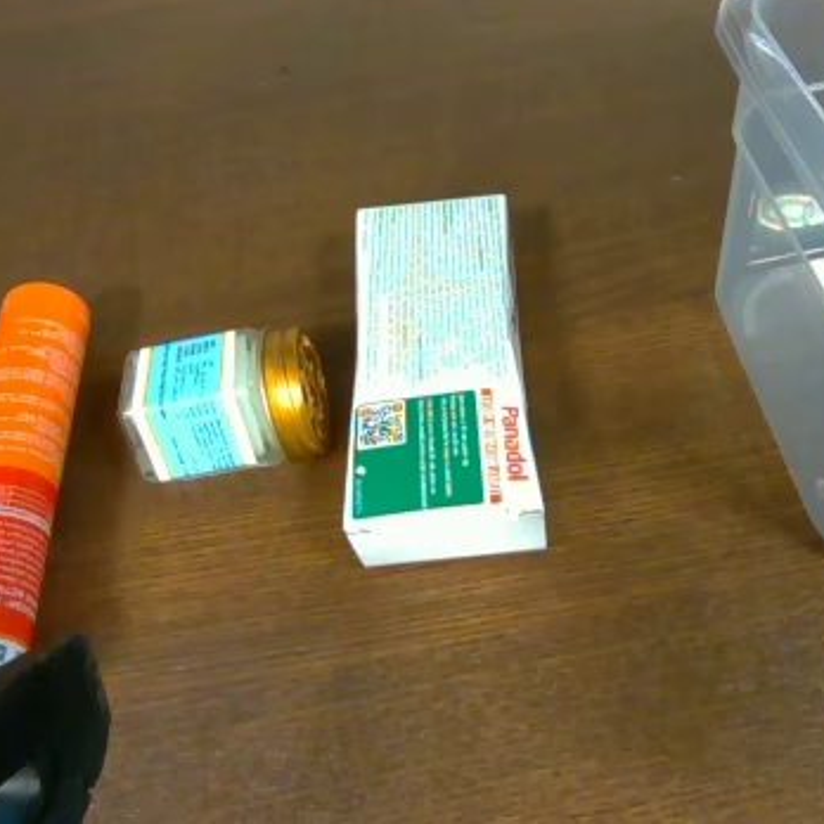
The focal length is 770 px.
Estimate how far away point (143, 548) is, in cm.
22.7
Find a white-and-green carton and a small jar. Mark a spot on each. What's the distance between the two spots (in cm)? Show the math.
White-and-green carton: at (441, 488), depth ~ 19.9 cm
Small jar: at (226, 394), depth ~ 21.2 cm
Offset across the image ~ 6.5 cm
Depth offset = 21.2 - 19.9 = 1.3 cm
Distance = sqrt(offset across the image**2 + depth offset**2) = sqrt(6.5**2 + 1.3**2) = 6.6 cm
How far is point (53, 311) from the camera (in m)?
0.251
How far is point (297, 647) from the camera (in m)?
0.205
